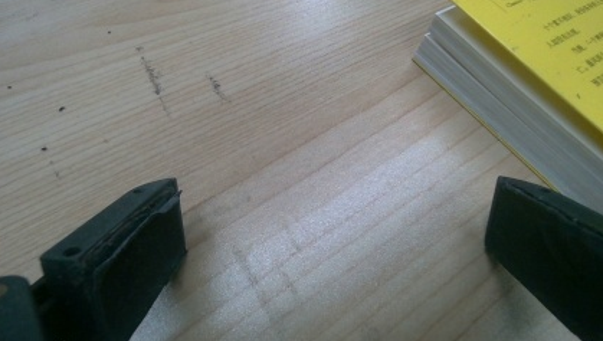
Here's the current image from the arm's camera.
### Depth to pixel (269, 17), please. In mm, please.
about 142 mm

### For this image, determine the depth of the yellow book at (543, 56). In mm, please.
about 95 mm

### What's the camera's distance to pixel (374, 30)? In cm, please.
about 13.8 cm

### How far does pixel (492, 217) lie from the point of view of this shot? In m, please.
about 0.084 m

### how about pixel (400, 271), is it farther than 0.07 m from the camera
yes

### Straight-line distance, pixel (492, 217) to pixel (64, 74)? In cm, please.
about 16.5 cm

